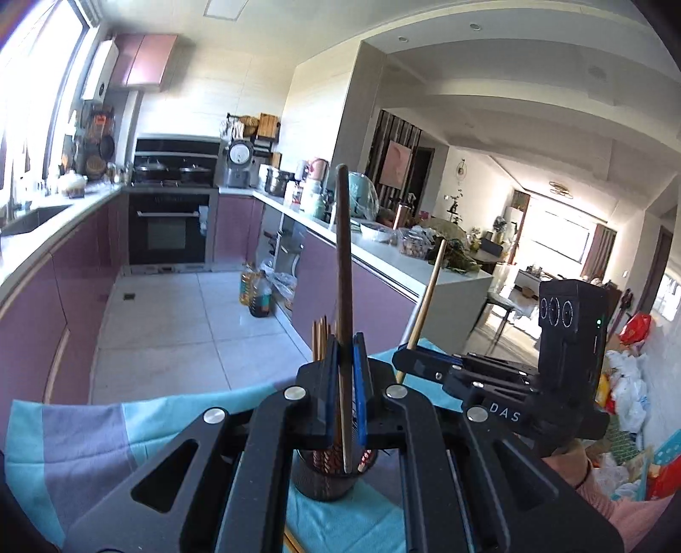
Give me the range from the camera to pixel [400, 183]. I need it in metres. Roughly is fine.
3.9 m.
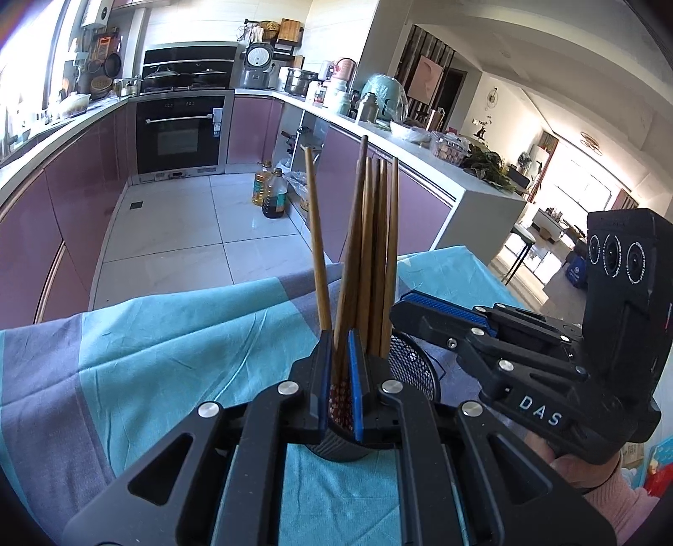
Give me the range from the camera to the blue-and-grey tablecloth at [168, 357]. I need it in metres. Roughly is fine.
0.2 m.
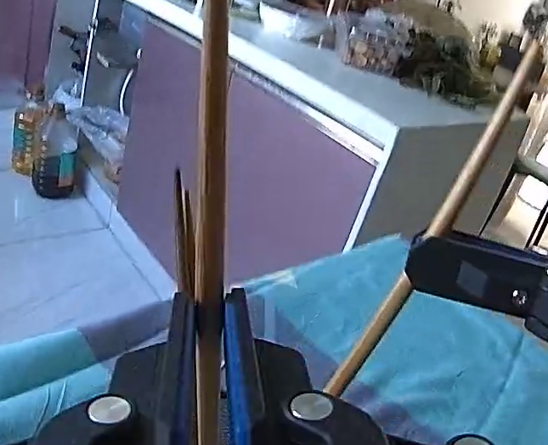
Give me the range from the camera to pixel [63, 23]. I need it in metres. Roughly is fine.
1.8 m.
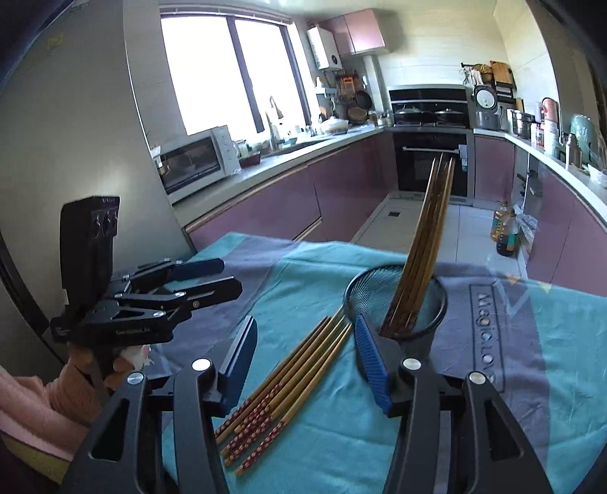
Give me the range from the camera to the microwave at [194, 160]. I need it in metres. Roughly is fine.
0.8 m.
